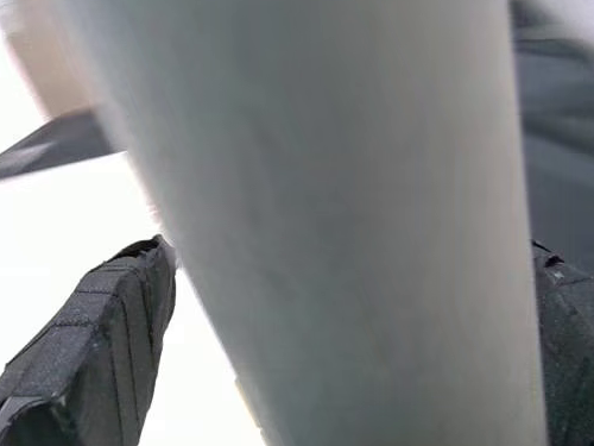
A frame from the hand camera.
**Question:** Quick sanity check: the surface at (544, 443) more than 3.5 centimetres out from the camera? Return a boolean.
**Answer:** True

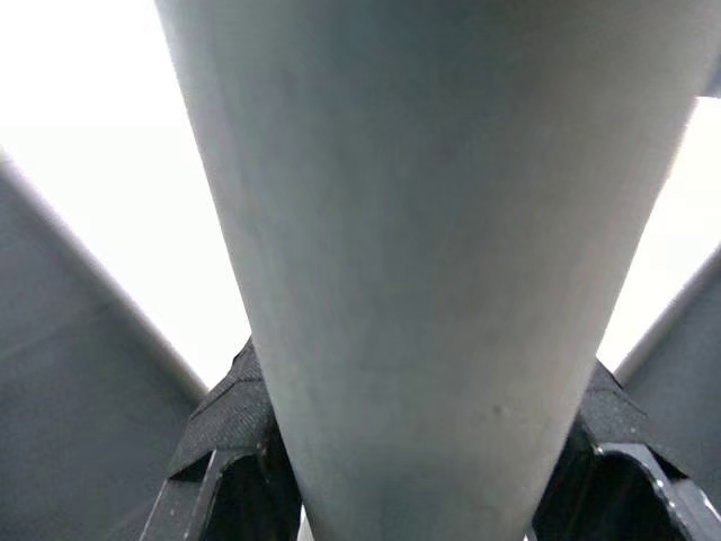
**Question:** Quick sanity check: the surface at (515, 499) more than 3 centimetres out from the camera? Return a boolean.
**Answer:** True

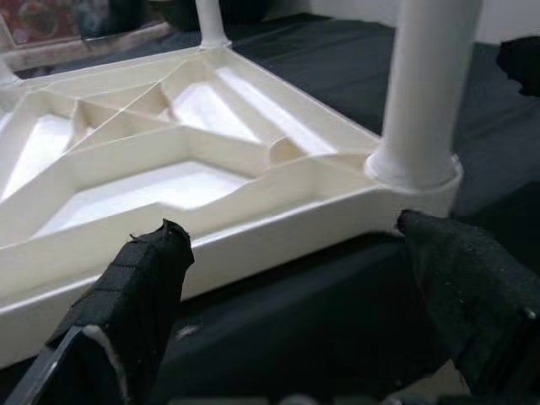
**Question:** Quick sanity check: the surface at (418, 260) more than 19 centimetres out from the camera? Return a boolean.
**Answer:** False

